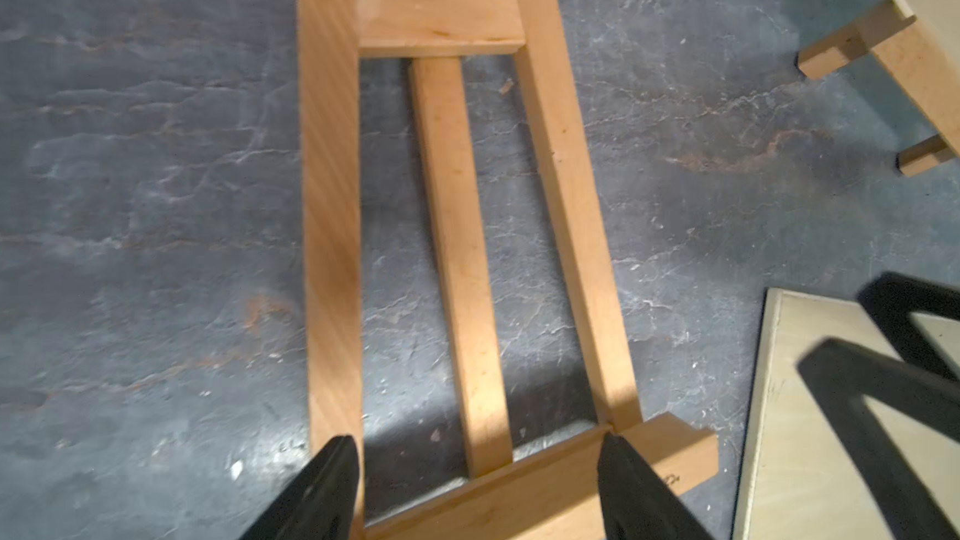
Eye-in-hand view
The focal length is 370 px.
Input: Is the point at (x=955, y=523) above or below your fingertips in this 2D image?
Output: below
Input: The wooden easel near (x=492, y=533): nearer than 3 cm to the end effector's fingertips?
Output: no
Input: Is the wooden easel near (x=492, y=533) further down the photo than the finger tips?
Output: yes
